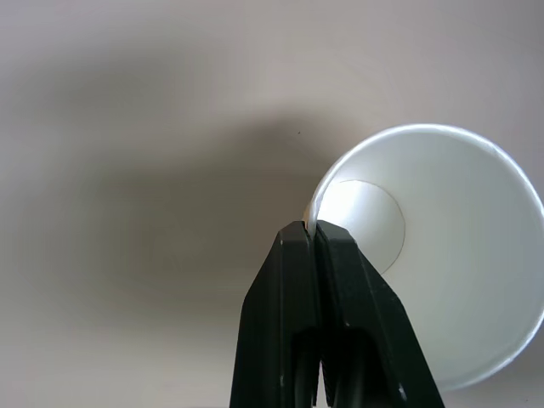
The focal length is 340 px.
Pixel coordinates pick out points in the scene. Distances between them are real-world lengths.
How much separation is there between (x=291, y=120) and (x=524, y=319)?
0.137 m

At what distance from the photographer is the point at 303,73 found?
18.5 cm

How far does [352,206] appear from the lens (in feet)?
0.499

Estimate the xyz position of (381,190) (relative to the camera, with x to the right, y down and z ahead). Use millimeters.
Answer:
(49, -7, 149)

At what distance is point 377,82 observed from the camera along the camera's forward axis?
0.183m

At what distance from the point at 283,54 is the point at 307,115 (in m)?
0.036

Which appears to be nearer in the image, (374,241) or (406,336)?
(406,336)

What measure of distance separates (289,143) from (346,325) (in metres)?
0.136

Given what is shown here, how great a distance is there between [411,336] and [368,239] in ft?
0.318

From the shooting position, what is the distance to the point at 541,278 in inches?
3.38

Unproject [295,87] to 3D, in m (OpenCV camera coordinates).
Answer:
(0.013, -0.066, 0.185)

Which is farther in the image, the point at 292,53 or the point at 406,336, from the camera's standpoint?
the point at 292,53

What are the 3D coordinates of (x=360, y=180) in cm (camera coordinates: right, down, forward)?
(3.9, -1.1, 14.9)

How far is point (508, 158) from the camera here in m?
0.085

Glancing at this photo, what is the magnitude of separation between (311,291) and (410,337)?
0.77 inches

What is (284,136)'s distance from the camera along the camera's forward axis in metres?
0.184

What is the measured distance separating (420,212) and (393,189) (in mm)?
15

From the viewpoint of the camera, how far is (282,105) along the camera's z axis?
185mm

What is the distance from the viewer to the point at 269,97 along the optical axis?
0.185m

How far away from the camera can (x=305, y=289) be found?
6.5cm
